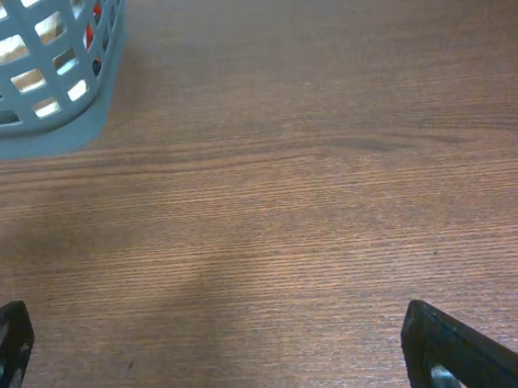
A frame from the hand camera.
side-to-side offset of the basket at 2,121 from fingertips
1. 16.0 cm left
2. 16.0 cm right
1
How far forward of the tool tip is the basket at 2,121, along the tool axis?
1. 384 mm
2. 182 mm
2
